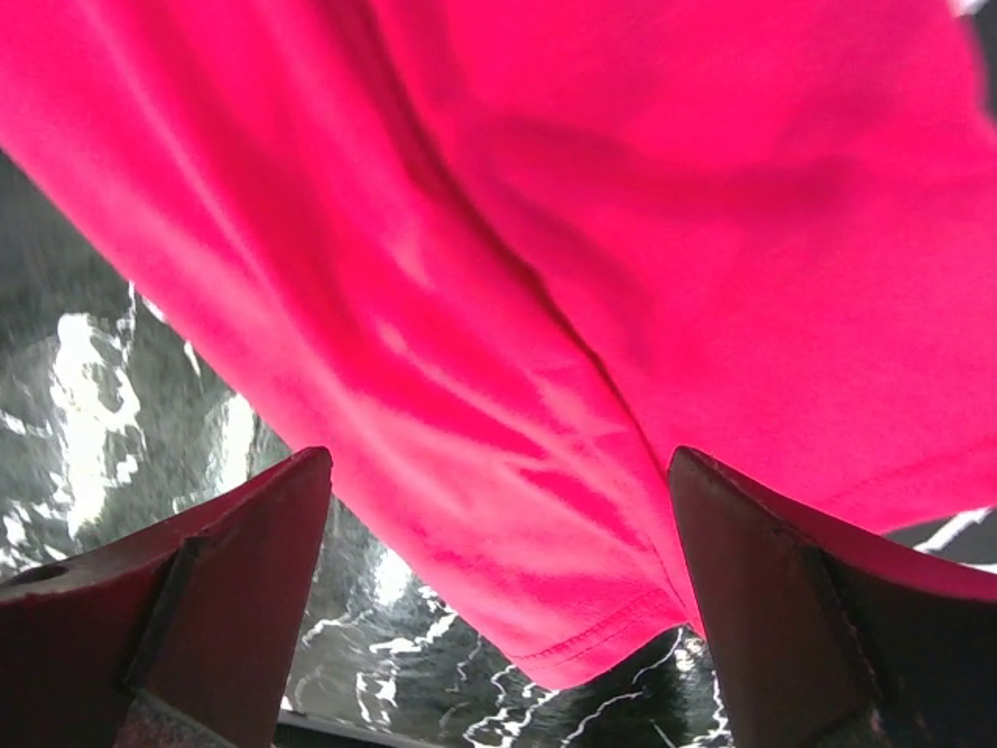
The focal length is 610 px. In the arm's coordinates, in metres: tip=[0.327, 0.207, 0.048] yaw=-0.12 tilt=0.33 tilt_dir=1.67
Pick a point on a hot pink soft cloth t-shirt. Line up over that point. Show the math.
Hot pink soft cloth t-shirt: at (507, 250)
Where the gripper would land: (507, 387)
Error right in the image ≈ 0.000 m
Error up in the image ≈ 0.040 m
Image right, in the arm's axes = (cos(yaw), sin(yaw)) = (cos(-0.12), sin(-0.12)) = (0.993, -0.120)
Image up, in the arm's axes = (-sin(yaw), cos(yaw)) = (0.120, 0.993)
Move = error right * image right + error up * image up = 0.000 * (0.993, -0.120) + 0.040 * (0.120, 0.993) = (0.005, 0.040) m
Target = tip + move = (0.327, 0.207) + (0.005, 0.040) = (0.332, 0.247) m
Distance to move = sqrt(0.005^2 + 0.040^2) = 0.040 m
Lined up before the move (within 0.02 m)? 0.040 >= 0.02, so no
